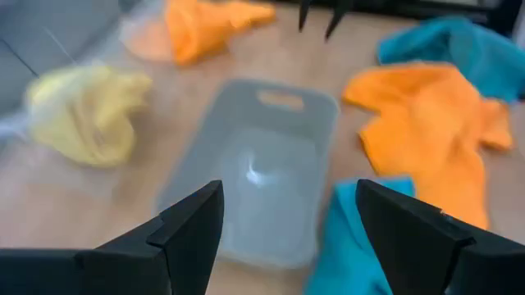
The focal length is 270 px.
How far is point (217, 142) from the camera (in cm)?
34.5
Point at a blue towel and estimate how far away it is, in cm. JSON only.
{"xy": [347, 274], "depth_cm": 23.0}
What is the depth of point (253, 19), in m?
0.538
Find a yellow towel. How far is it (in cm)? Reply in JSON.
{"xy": [84, 128], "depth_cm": 30.6}
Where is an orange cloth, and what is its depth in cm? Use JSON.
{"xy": [429, 129], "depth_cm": 32.7}
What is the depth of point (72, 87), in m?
0.297
